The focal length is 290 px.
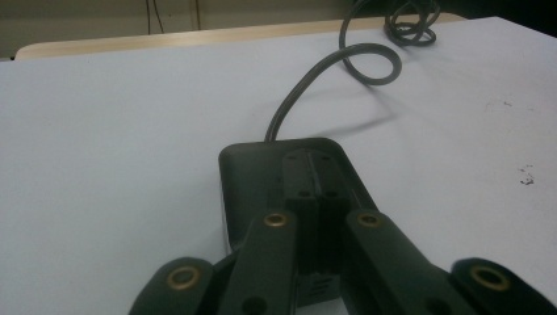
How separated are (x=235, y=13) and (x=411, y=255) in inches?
60.13

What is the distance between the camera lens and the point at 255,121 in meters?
0.24

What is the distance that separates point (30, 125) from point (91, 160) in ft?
0.22

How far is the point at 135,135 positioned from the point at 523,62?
19.74 inches

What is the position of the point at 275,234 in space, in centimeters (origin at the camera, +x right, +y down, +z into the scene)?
(-0.1, 1.8, 6.8)

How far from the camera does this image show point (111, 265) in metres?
0.15

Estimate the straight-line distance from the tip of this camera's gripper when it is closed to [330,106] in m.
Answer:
0.17

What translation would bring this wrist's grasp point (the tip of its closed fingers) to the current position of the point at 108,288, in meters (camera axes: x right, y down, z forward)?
(-0.093, 0.057, 0.025)

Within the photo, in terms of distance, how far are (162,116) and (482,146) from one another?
27.7cm

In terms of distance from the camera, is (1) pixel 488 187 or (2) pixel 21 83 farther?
(2) pixel 21 83

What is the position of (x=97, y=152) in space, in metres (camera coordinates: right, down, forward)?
(-0.128, -0.003, 0.201)

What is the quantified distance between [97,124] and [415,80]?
322mm

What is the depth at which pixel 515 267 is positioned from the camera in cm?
16.5

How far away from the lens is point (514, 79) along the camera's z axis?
35.5cm

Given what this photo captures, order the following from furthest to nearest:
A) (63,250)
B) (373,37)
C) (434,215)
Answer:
1. (373,37)
2. (434,215)
3. (63,250)

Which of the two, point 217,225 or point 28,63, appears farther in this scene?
point 28,63

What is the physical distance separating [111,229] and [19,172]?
8.2 centimetres

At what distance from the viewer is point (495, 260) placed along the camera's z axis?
6.60 inches

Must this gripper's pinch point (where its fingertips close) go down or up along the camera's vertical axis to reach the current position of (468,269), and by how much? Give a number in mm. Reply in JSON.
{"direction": "down", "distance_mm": 16}

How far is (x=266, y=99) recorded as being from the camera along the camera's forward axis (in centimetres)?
26.9

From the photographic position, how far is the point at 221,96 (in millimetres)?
265

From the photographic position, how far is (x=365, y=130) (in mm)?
248

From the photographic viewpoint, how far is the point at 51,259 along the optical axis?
0.15 meters

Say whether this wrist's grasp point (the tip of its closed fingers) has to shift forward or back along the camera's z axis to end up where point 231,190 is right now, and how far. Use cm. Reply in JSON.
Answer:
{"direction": "back", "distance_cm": 1.9}

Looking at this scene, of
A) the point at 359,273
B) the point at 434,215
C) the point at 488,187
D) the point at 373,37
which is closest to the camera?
the point at 359,273

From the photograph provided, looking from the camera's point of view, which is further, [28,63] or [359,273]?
[28,63]

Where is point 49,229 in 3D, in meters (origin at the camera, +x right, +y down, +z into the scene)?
(-0.128, 0.040, 0.158)
